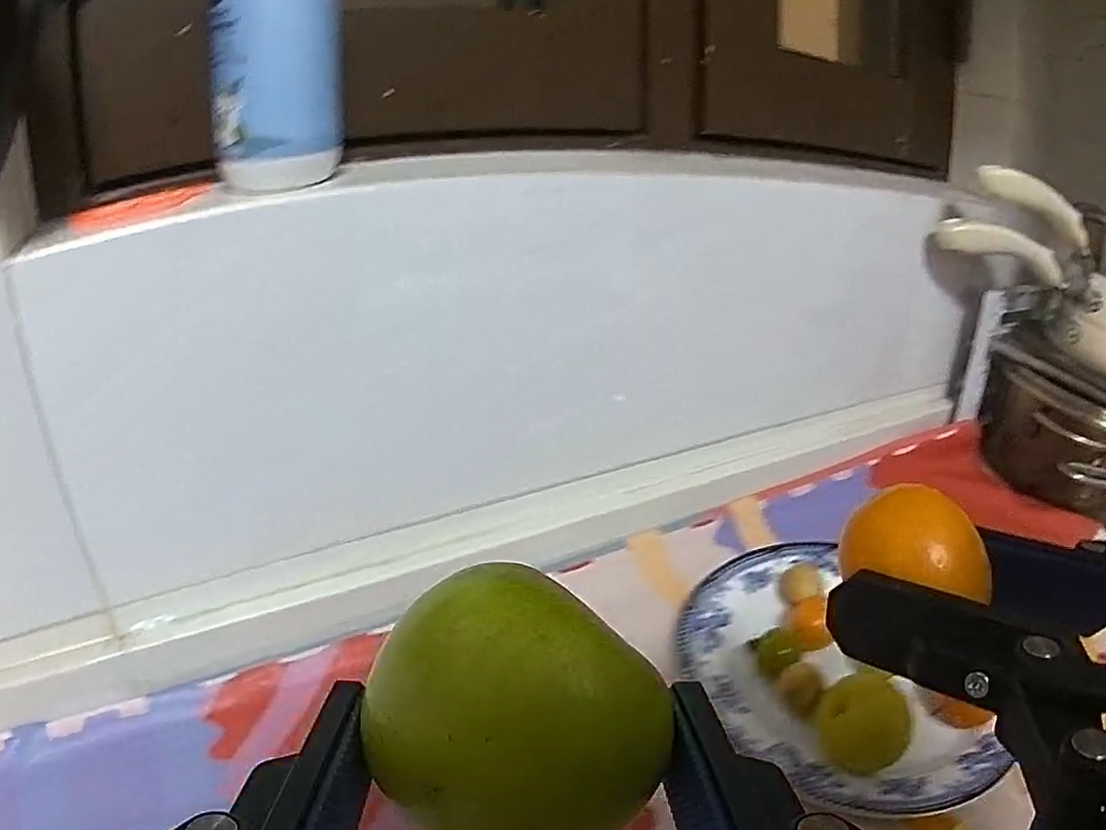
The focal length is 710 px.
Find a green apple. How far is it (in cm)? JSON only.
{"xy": [513, 724], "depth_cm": 9.0}
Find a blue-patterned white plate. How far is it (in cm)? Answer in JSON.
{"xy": [950, 766], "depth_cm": 29.0}
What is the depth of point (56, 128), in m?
0.252
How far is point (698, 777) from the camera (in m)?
0.088
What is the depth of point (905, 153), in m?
0.511
